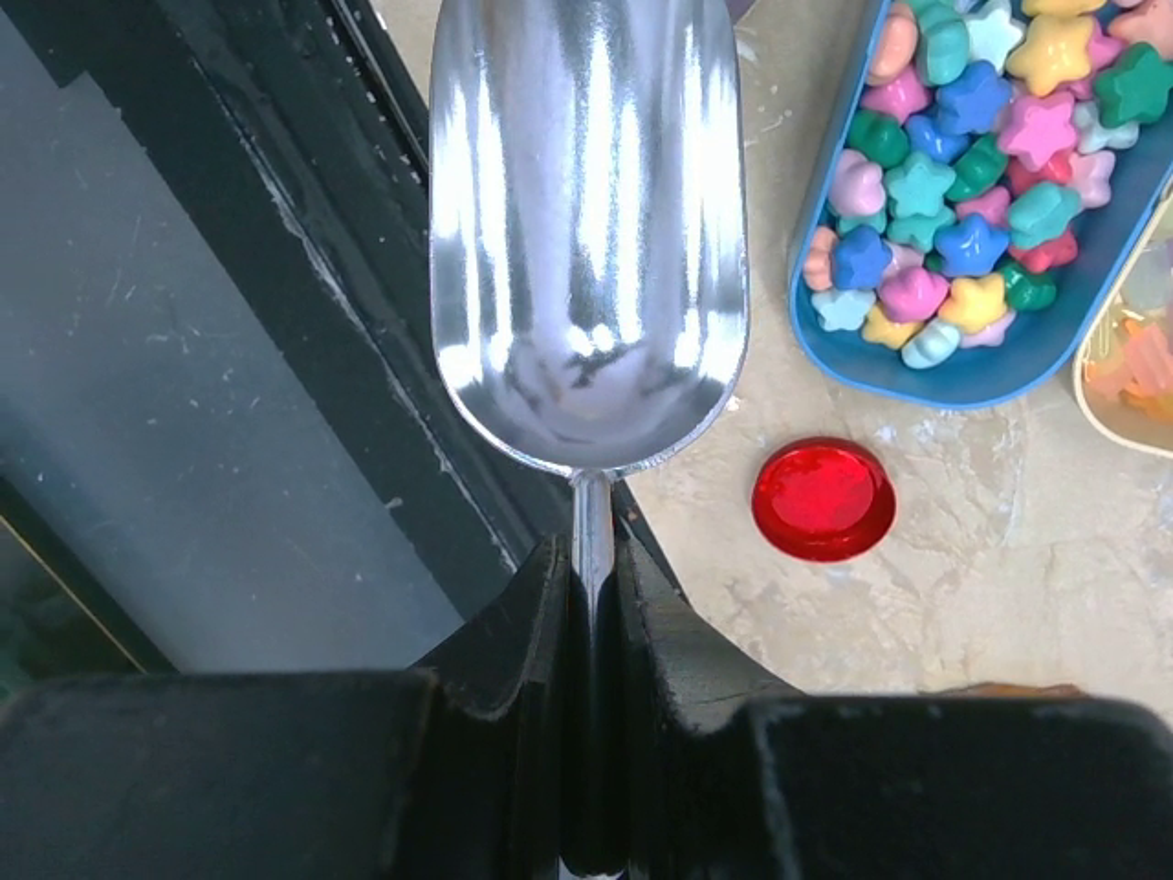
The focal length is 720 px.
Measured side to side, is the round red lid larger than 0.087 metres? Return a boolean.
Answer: false
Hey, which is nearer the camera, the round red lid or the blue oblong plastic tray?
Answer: the blue oblong plastic tray
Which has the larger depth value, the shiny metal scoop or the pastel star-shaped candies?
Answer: the pastel star-shaped candies
